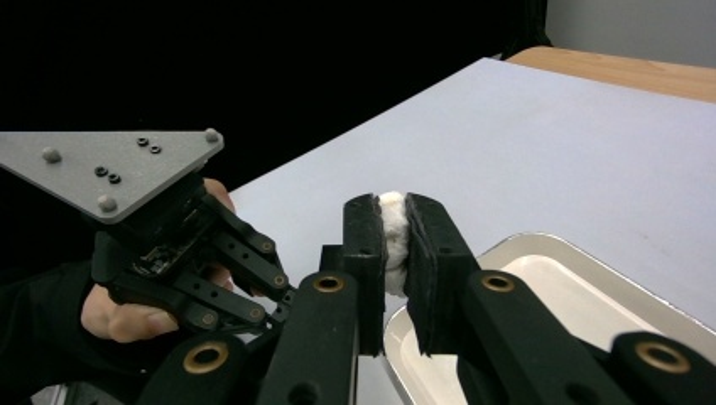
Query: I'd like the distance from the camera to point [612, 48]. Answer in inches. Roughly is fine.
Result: 51 inches, roughly.
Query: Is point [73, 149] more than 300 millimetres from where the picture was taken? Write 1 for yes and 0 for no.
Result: 0
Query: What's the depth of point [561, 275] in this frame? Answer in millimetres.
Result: 255 millimetres, roughly.
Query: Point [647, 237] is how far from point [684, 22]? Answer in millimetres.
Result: Roughly 1318 millimetres in a straight line.
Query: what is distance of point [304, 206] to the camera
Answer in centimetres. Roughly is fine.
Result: About 43 centimetres from the camera.
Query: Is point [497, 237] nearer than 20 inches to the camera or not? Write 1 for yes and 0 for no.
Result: 1
